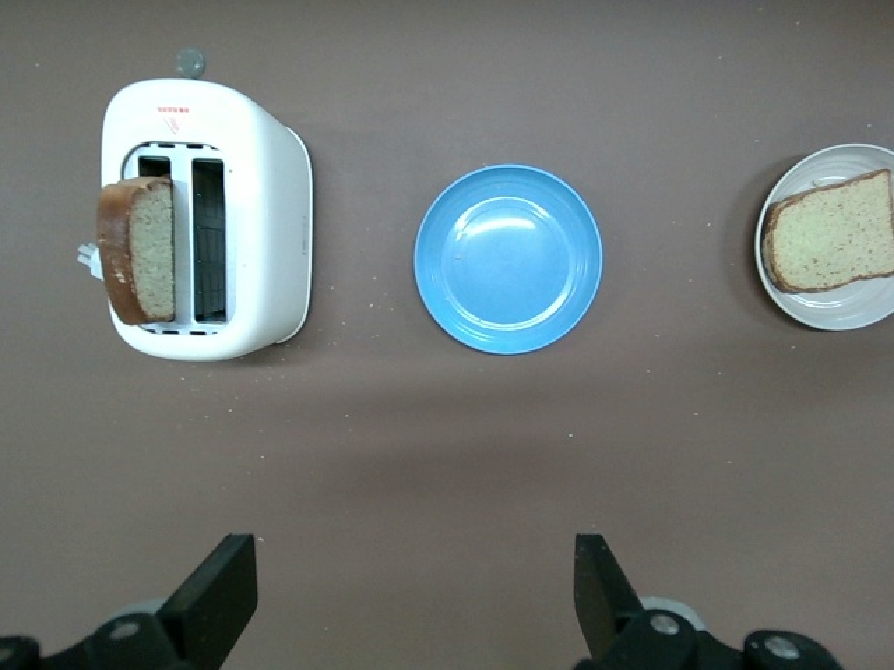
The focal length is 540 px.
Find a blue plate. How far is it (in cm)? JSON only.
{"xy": [509, 258], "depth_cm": 58.8}
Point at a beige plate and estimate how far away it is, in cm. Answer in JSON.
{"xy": [838, 309], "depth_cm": 60.0}
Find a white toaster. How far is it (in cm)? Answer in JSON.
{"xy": [259, 224], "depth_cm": 43.1}
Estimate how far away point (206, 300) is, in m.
0.471
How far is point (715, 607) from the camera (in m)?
0.659
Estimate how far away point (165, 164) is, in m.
0.439
